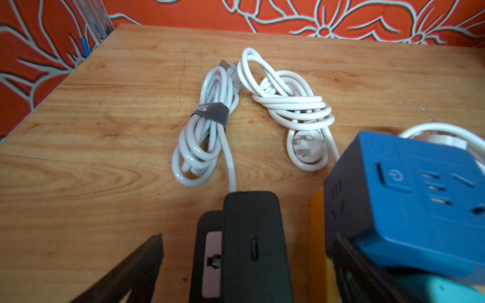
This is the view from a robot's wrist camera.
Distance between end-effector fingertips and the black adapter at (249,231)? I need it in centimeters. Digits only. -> 2.6
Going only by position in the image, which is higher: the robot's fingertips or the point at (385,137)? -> the point at (385,137)
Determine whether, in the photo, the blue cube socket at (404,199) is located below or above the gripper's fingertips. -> above
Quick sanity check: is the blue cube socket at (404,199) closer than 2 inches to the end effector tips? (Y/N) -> N
